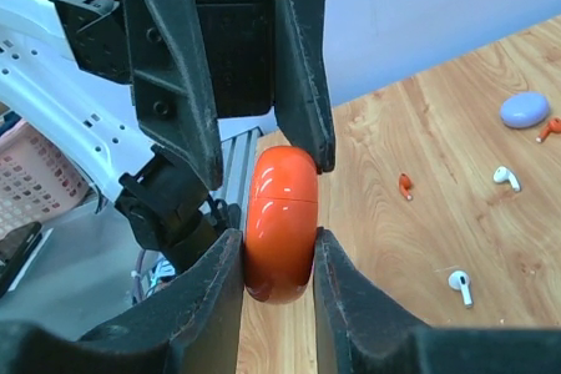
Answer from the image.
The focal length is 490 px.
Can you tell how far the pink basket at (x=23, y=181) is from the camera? approx. 32.6 in
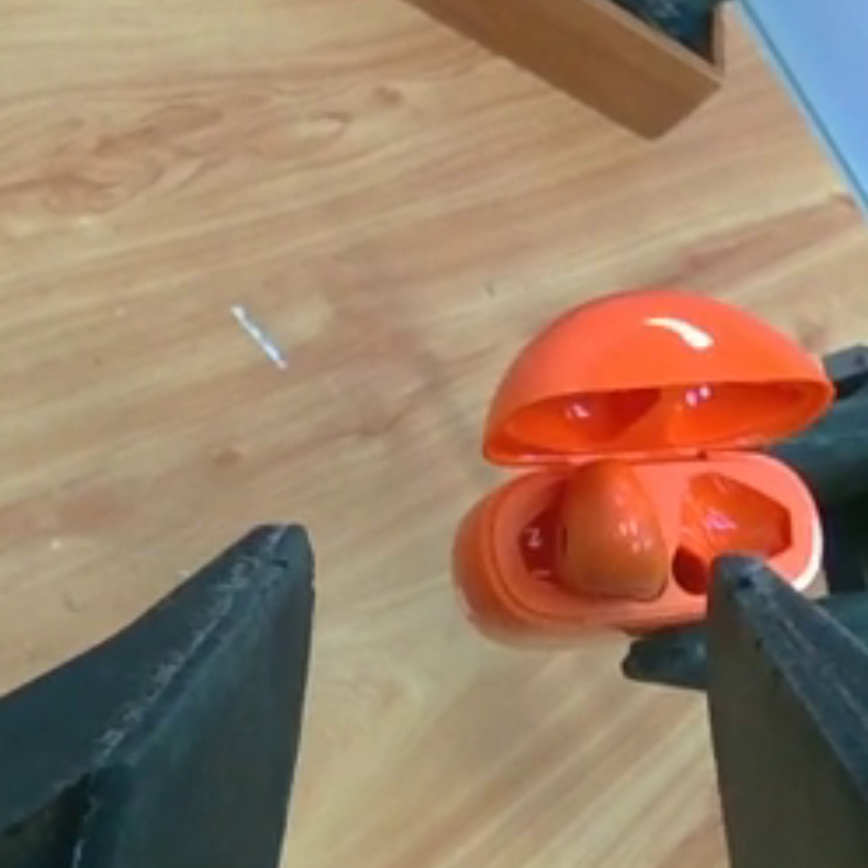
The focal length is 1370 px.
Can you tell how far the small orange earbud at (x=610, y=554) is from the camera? approx. 6.5 in
